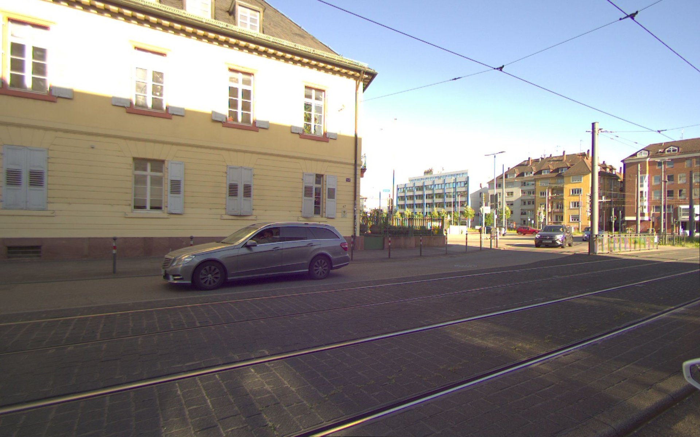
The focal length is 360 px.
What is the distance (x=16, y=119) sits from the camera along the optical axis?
38.7 ft

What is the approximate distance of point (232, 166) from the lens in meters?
15.3

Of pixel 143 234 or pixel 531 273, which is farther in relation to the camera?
pixel 143 234

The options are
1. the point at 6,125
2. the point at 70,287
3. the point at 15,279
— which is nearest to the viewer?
the point at 70,287

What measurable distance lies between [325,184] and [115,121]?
347 inches

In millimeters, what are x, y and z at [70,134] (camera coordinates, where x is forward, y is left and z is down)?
(12568, 9892, -2908)

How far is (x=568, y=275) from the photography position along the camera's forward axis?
953 centimetres

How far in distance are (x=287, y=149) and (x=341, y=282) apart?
32.6 ft

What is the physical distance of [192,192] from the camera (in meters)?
14.6

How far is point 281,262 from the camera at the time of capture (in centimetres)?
907

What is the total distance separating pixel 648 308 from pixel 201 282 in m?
9.07

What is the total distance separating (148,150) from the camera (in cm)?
1381

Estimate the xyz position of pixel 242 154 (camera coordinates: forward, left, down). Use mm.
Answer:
(15608, 4806, -2789)

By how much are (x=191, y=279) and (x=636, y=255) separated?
1835 cm

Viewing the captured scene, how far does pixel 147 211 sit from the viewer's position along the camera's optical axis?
1380 cm

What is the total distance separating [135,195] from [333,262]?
8.88 metres

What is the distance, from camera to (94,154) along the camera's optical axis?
12.9 meters

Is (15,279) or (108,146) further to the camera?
(108,146)

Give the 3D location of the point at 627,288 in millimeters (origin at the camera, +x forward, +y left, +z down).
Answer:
(7973, -6101, 1440)

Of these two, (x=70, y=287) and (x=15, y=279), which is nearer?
(x=70, y=287)

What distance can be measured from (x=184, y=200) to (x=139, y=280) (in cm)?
619

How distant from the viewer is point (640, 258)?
15.0 metres

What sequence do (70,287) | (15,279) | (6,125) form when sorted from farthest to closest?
1. (6,125)
2. (15,279)
3. (70,287)
